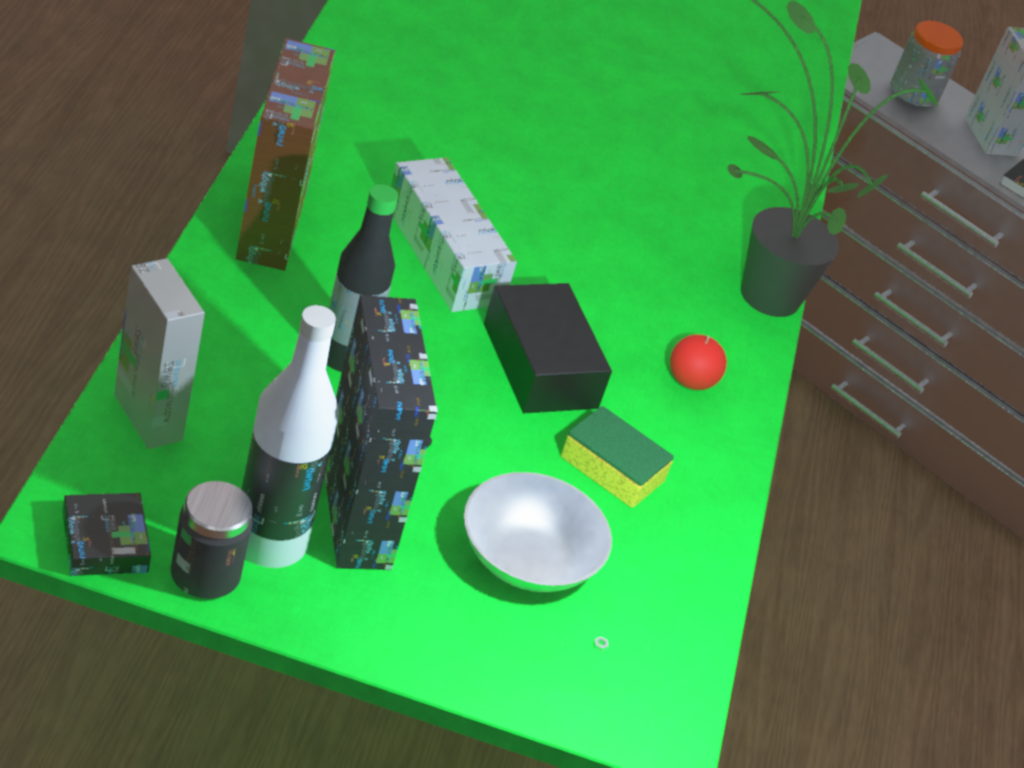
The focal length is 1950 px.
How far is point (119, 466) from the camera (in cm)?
198.5
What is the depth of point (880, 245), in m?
3.272
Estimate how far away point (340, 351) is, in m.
2.145
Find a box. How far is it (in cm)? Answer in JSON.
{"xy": [284, 153], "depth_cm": 215.6}
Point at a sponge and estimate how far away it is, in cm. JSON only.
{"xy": [617, 456], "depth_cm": 210.8}
